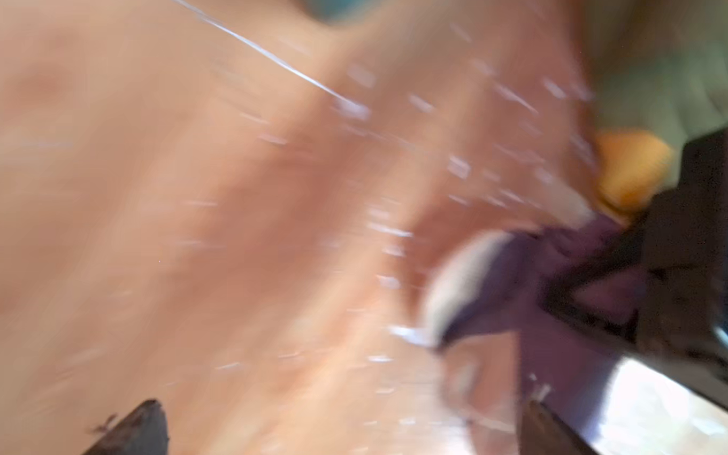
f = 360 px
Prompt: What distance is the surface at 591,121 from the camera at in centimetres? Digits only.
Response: 22.9

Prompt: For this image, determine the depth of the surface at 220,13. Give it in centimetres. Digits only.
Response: 25.5

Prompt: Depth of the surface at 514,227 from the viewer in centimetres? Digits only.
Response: 22.9

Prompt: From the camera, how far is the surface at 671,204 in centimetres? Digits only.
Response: 12.4

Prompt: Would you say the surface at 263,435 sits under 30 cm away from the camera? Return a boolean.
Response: True

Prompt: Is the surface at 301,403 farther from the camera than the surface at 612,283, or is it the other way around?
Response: surface at 301,403

